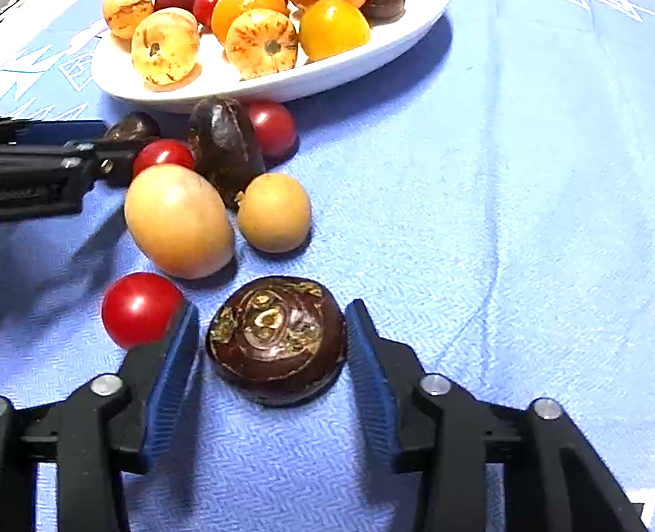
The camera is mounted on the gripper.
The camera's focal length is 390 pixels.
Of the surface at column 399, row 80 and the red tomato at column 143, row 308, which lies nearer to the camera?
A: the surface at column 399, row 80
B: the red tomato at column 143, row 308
B

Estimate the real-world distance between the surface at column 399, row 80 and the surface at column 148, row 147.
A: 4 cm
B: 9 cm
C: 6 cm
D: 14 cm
D

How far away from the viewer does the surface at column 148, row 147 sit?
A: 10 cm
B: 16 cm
B

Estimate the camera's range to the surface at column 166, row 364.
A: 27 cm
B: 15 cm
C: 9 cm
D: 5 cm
C

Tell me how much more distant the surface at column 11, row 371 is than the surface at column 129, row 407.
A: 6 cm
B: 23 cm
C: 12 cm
A

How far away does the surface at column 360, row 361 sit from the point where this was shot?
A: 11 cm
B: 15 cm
A

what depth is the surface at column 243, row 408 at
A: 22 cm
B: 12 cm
B

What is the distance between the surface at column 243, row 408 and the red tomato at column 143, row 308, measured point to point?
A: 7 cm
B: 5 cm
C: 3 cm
B

